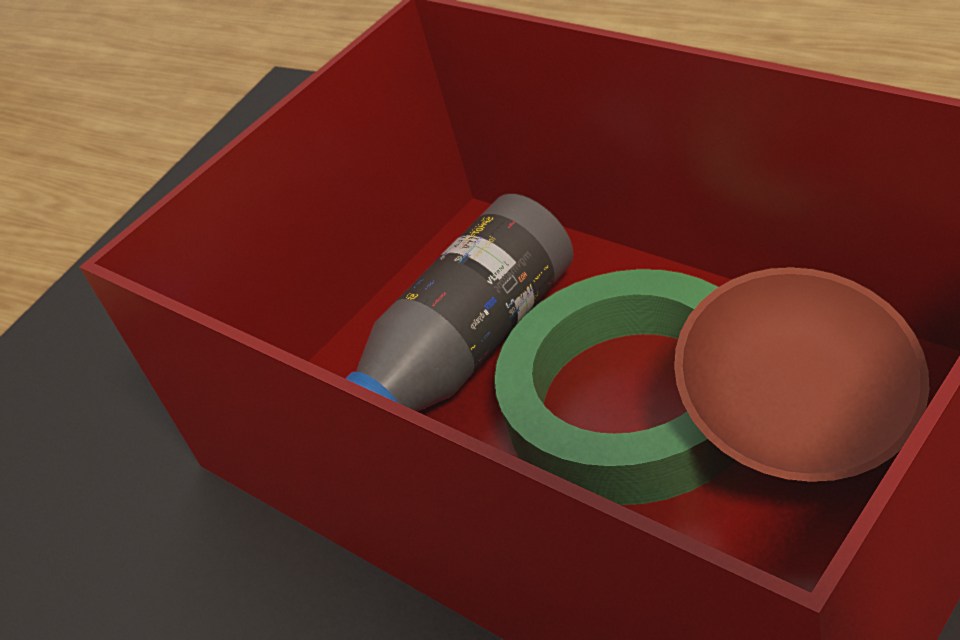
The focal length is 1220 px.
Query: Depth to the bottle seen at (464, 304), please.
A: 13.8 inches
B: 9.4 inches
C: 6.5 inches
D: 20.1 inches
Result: D
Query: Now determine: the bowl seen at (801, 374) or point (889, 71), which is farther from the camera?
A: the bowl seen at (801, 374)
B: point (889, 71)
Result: B
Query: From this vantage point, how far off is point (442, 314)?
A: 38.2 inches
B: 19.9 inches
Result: B
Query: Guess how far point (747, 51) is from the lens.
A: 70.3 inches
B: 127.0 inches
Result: A
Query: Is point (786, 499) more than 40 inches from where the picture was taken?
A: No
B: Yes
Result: A
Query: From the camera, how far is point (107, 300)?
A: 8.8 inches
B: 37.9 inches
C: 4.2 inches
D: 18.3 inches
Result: D
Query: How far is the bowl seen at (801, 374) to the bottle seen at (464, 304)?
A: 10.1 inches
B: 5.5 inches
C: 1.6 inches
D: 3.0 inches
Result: B
